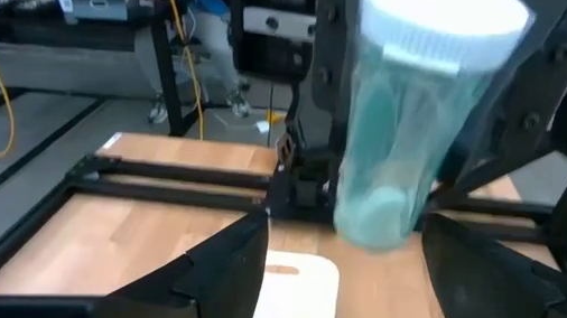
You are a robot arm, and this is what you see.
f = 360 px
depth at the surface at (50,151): 231 centimetres
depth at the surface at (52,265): 48 centimetres
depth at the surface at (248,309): 8 centimetres
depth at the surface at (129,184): 60 centimetres
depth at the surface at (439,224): 9 centimetres
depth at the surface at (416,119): 6 centimetres
